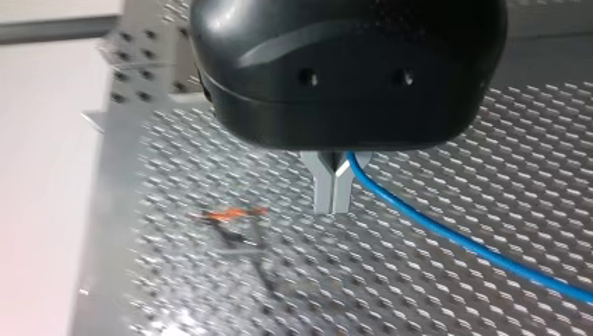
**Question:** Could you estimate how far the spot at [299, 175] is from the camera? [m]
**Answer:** Somewhere near 0.421 meters.

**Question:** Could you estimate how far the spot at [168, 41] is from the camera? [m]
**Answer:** Somewhere near 0.506 meters.

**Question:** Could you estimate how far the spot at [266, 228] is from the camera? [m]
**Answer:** Somewhere near 0.397 meters.

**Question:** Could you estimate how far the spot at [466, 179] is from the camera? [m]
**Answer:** Somewhere near 0.409 meters.

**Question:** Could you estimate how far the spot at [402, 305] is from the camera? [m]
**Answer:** Somewhere near 0.360 meters.

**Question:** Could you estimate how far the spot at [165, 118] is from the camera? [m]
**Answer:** Somewhere near 0.459 meters.

